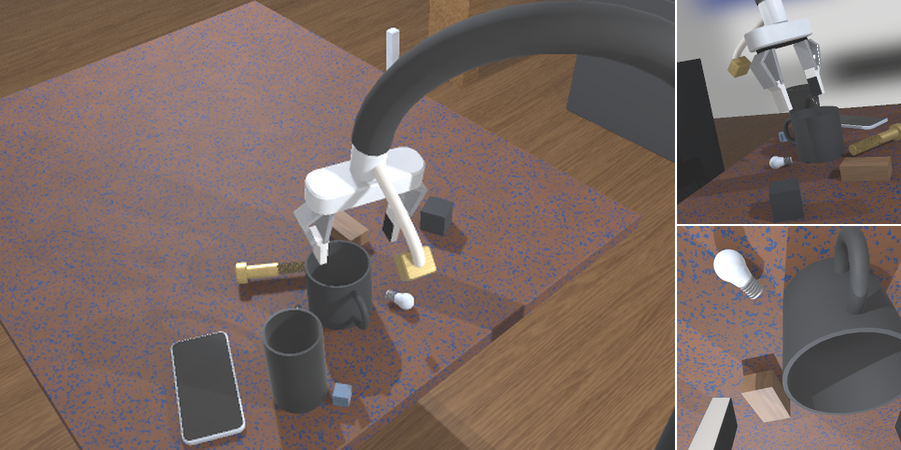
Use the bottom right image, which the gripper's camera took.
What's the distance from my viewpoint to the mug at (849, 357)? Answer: Seen from the camera, the mug at (849, 357) lies at a depth of 8.4 in.
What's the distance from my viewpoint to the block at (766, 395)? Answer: Seen from the camera, the block at (766, 395) lies at a depth of 10.4 in.
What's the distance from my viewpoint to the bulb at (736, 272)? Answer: Seen from the camera, the bulb at (736, 272) lies at a depth of 6.5 in.
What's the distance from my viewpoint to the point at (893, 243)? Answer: Seen from the camera, the point at (893, 243) lies at a depth of 6.8 in.
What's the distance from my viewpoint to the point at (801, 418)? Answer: Seen from the camera, the point at (801, 418) lies at a depth of 13.8 in.
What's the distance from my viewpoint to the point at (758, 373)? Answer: Seen from the camera, the point at (758, 373) lies at a depth of 10.7 in.
